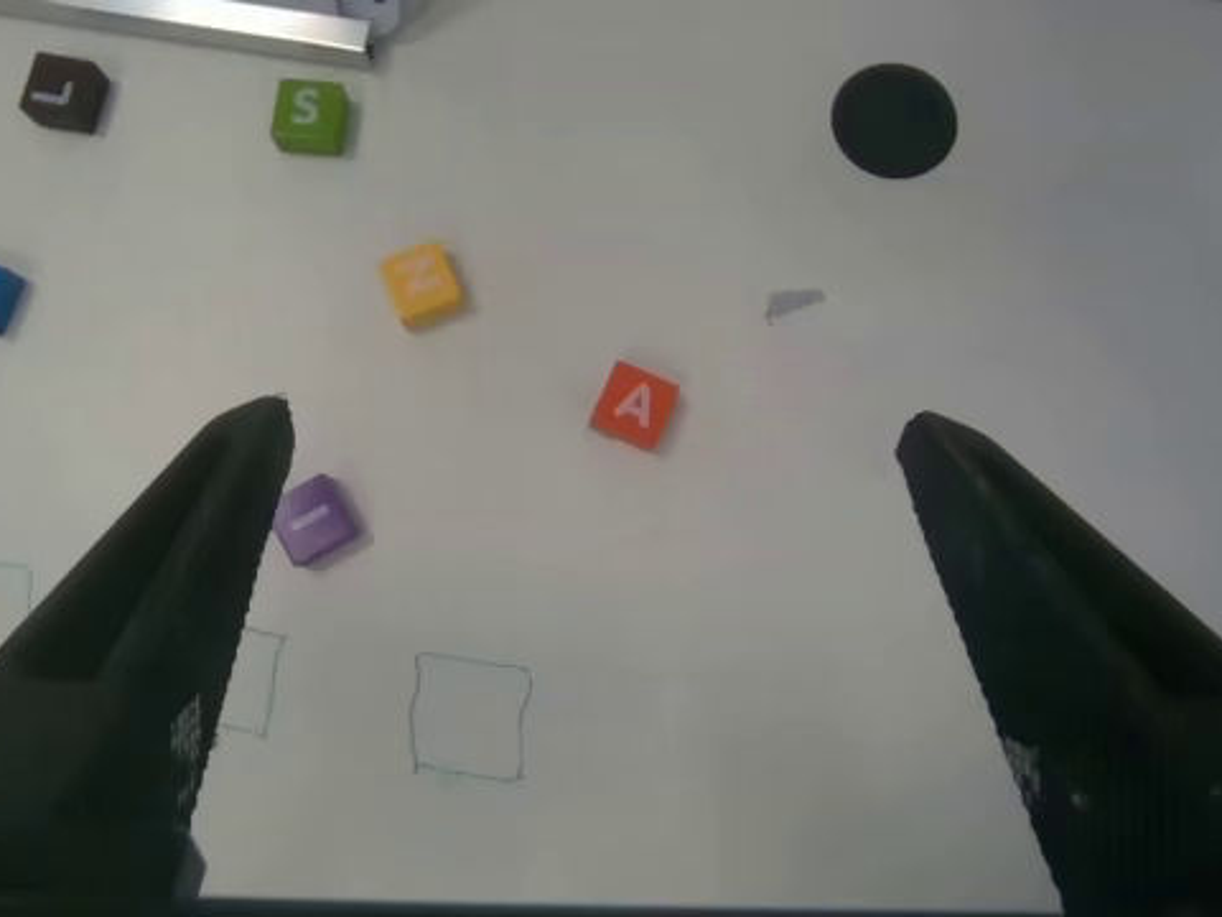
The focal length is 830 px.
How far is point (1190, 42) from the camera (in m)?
0.40
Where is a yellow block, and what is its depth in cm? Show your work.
Position in the image: (421, 281)
Edge pixels: (410, 251), (435, 318)
Size in the image = sqrt((435 - 410)^2 + (318 - 251)^2) = 72 px
True size ≈ 3.2 cm
Distance from the camera = focal length * true size / size in the image = 830 * 3.2 / 72 = 36.9 cm
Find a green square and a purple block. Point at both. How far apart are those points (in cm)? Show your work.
Green square: pixel (314, 105), depth ≈ 37.9 cm
Purple block: pixel (314, 523), depth ≈ 35.2 cm
Gap across the image ≈ 19.0 cm
Depth gap = 37.9 - 35.2 = 2.7 cm
Straight-line distance = sqrt(gap across the image^2 + depth gap^2) = sqrt(19.0^2 + 2.7^2) = 19.2 cm
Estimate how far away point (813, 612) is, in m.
0.36
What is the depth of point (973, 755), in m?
0.35
